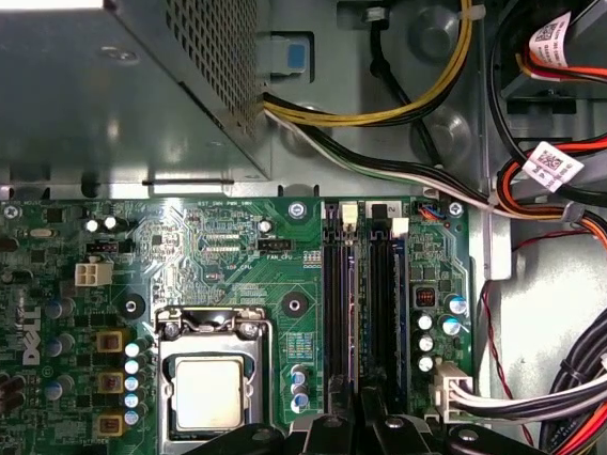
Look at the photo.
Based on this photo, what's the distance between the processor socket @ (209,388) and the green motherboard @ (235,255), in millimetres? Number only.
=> 59
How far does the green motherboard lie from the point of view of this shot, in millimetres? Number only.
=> 194
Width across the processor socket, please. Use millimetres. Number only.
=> 30
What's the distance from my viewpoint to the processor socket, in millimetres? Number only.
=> 185
